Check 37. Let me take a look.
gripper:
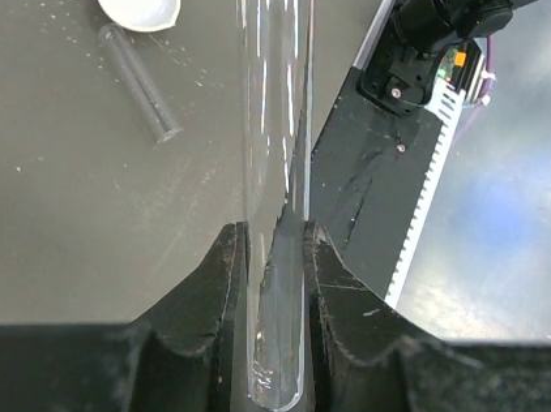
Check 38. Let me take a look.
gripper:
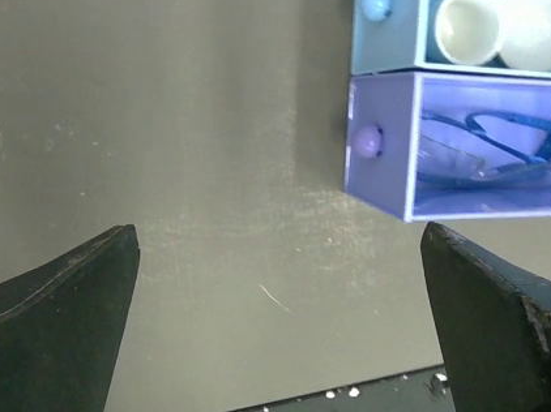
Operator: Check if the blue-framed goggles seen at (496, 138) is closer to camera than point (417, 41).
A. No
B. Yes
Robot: A
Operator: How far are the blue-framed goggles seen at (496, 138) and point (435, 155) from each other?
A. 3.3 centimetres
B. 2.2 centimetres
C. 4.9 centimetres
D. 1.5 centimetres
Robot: C
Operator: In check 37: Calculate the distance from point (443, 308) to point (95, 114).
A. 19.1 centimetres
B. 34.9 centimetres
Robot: B
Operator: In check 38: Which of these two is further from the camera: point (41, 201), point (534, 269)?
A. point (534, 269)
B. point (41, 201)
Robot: A
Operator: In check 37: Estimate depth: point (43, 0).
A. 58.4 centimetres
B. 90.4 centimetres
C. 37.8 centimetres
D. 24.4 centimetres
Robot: C
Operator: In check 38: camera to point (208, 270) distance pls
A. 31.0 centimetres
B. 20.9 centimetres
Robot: A
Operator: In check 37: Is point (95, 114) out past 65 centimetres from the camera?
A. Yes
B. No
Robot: B
